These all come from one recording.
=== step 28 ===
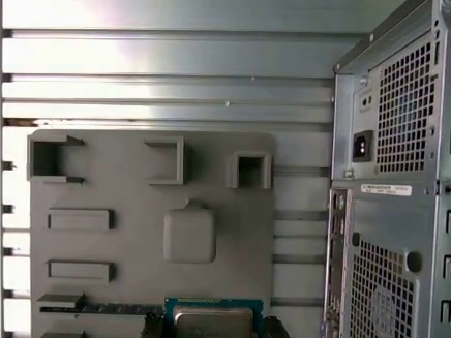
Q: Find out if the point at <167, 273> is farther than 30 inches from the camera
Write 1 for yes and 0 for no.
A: 0
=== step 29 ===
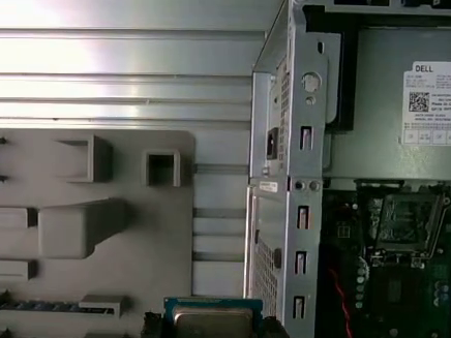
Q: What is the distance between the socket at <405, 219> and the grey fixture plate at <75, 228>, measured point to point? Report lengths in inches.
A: 10.9 inches.
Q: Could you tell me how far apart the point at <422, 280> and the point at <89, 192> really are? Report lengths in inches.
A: 11.9 inches.
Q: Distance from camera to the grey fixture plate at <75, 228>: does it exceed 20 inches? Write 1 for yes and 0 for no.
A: 0
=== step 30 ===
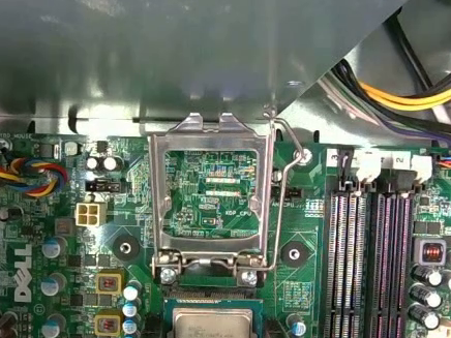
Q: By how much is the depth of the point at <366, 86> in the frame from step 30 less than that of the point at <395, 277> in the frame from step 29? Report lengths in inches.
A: 7.5 inches.
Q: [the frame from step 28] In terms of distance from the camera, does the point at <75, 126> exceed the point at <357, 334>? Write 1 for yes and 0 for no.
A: 1
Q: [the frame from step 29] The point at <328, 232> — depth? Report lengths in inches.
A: 14.0 inches.
